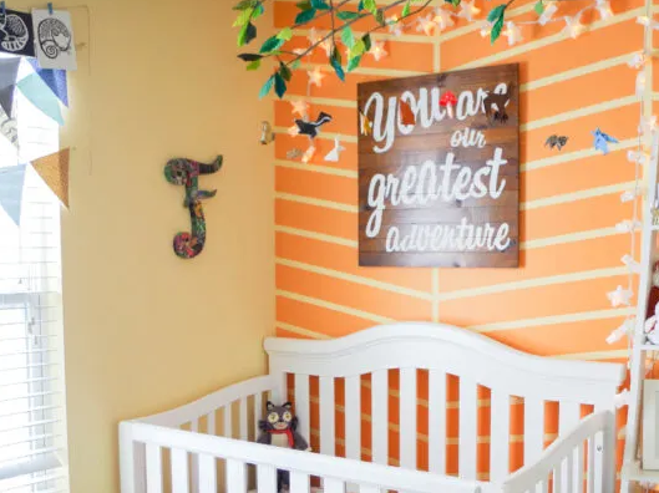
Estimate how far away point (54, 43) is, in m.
2.275
